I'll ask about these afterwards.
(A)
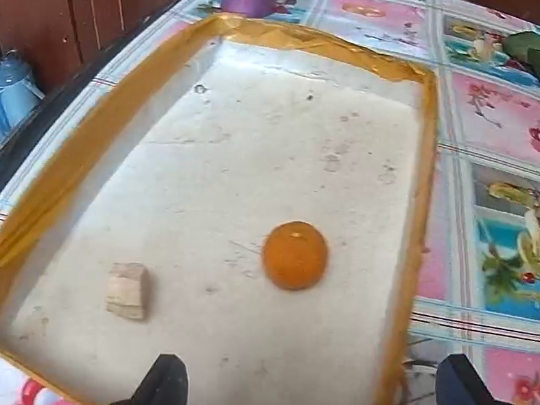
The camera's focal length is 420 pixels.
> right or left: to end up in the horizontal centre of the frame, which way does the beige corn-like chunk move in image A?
right
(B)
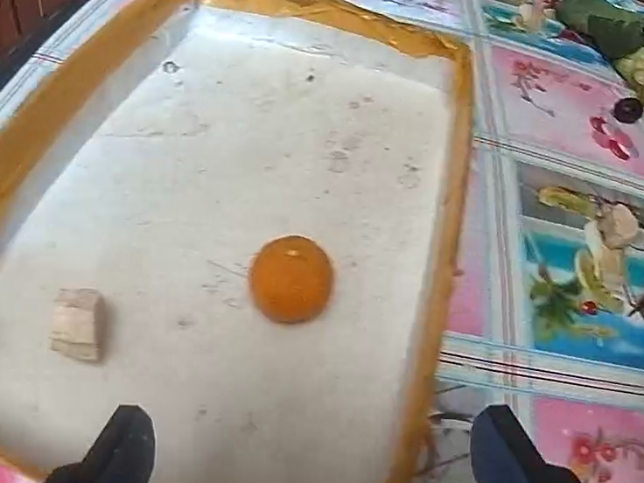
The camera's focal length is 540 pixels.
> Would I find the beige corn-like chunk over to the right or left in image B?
left
